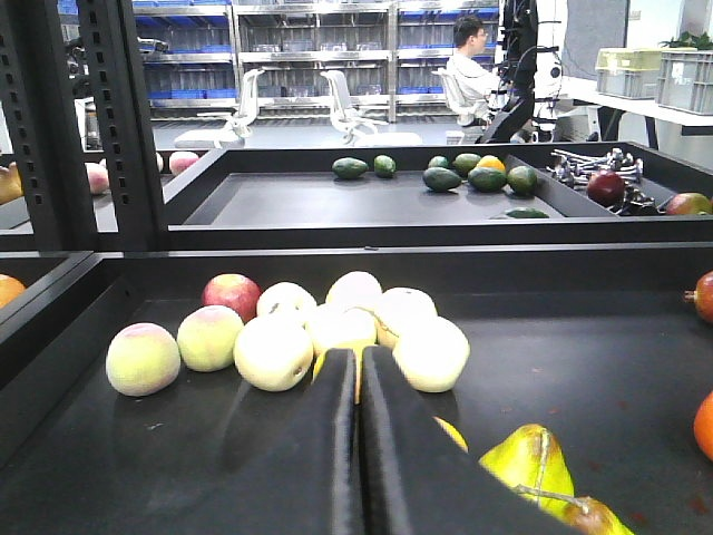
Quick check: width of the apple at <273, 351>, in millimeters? 84 mm
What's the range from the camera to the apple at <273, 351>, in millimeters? 581 mm
